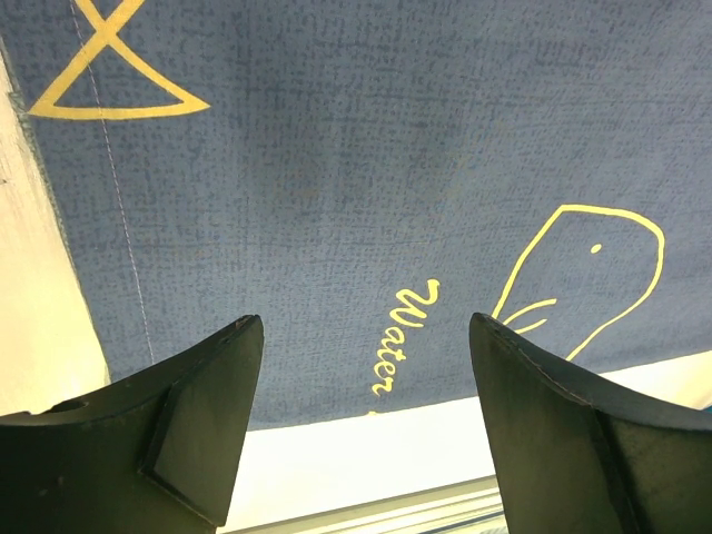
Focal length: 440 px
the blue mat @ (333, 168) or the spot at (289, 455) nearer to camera blue mat @ (333, 168)
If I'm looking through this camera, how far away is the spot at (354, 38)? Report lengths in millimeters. 143
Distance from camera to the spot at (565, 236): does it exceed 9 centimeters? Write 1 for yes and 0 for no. 1
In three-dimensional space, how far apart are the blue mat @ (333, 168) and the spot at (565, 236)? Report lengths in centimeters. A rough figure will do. 14
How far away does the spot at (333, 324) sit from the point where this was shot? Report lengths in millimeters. 223
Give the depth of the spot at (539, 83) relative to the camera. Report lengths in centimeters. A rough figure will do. 17
